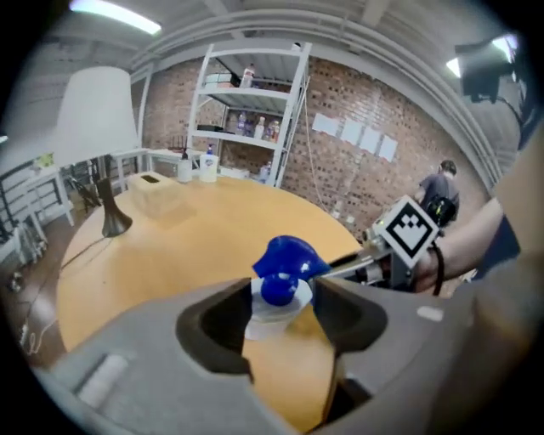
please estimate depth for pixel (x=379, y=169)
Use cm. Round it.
132 cm or so.
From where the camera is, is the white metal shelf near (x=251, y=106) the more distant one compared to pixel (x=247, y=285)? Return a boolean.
true
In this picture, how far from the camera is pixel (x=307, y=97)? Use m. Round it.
Somewhere near 1.14 m.
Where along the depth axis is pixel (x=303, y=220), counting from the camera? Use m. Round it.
It's 0.50 m away.
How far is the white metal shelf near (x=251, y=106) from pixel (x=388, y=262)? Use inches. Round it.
I get 71 in.
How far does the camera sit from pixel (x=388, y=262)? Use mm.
Approximately 121 mm.
